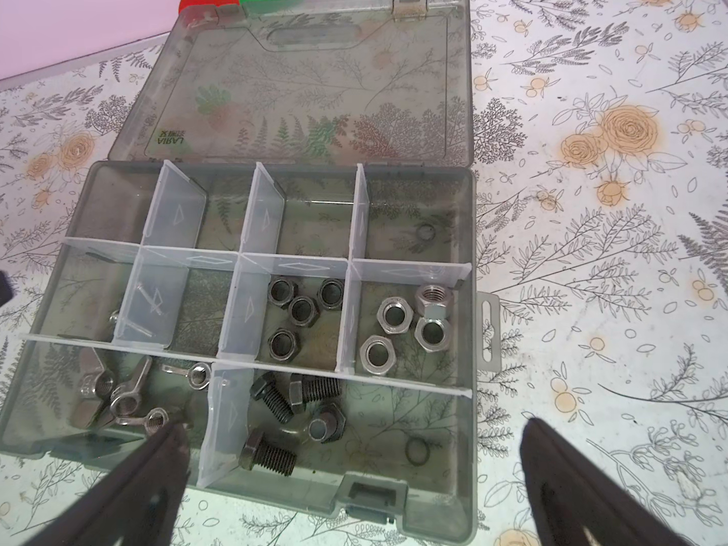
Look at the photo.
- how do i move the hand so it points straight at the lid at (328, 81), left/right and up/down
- Left by 2.9 cm; up by 7.5 cm.
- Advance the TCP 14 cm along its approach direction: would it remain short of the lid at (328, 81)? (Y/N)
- Y.
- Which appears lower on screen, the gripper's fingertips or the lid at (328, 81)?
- The gripper's fingertips.
